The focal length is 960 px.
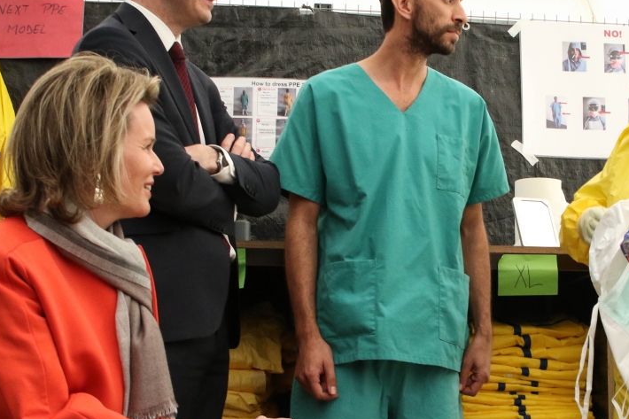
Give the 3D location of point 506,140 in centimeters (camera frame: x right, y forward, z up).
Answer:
(67, 332, 24)

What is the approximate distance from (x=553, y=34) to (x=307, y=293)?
65.3 inches

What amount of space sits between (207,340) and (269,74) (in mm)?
1526

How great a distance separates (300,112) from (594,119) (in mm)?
1452

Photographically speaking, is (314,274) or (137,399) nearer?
(137,399)

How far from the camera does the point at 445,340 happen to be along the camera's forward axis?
2.13 metres

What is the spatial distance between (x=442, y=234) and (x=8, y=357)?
1.16 metres

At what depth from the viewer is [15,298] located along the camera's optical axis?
1.34 metres

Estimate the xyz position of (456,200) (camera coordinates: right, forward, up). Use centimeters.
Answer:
(34, 227, 2)

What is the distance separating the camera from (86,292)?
4.84 ft

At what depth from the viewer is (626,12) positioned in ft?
11.2

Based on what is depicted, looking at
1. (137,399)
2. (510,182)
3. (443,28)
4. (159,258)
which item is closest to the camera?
(137,399)

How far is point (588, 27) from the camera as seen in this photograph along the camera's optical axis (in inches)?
133

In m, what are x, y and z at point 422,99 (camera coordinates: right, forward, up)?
(0.26, 2.32, 0.26)

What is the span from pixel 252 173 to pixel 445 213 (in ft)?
1.54

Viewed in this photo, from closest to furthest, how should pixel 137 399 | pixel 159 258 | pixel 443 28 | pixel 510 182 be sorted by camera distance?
pixel 137 399 → pixel 159 258 → pixel 443 28 → pixel 510 182

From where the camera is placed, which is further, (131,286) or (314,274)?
(314,274)

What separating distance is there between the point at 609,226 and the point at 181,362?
103cm

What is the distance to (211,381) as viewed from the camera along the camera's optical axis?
1.97 m

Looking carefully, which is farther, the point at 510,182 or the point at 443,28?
the point at 510,182

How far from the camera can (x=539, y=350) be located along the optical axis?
2606 mm

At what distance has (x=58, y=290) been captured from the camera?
1.40 meters

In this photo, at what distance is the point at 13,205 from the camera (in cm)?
148
